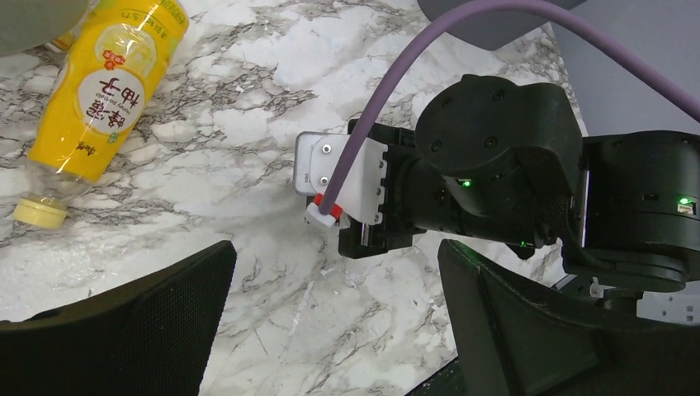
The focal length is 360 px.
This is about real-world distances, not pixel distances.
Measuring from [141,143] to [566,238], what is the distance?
1.171 feet

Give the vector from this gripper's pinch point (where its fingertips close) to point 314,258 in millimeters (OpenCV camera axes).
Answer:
(-36, 44, 253)

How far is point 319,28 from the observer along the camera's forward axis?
45.0cm

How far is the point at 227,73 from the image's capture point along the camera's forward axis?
386 millimetres

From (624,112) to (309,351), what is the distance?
71.2 centimetres

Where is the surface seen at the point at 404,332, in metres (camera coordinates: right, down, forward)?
(0.064, 0.160, 0.442)

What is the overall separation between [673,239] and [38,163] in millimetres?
441

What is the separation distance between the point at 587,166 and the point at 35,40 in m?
0.407

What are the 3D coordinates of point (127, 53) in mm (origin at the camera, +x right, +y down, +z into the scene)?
(-181, -120, 284)

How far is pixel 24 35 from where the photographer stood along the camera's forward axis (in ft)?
0.887

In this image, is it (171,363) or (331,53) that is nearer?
(171,363)

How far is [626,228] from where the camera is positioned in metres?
0.180

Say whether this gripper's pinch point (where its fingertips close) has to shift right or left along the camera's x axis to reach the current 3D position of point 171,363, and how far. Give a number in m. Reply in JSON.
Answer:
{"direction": "left", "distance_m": 0.042}

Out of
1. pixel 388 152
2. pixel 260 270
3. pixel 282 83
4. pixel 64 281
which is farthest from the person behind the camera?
pixel 282 83

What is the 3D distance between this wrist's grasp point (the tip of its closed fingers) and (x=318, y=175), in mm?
85

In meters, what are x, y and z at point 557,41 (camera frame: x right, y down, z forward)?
(0.421, -0.332, 0.730)

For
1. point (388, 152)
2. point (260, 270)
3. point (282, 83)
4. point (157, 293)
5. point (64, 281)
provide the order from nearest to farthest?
point (157, 293), point (388, 152), point (64, 281), point (260, 270), point (282, 83)

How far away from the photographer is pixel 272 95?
407 mm

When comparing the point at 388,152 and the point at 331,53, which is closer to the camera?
the point at 388,152

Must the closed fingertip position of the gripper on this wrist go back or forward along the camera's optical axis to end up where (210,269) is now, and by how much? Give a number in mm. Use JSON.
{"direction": "back", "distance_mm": 26}

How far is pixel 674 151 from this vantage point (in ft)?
0.598

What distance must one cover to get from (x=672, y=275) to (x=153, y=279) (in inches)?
8.82

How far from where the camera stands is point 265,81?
0.406 metres

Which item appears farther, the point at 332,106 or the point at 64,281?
the point at 332,106

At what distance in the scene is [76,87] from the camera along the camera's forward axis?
272 mm

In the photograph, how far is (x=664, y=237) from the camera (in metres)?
0.169

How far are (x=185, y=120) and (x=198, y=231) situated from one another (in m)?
0.113
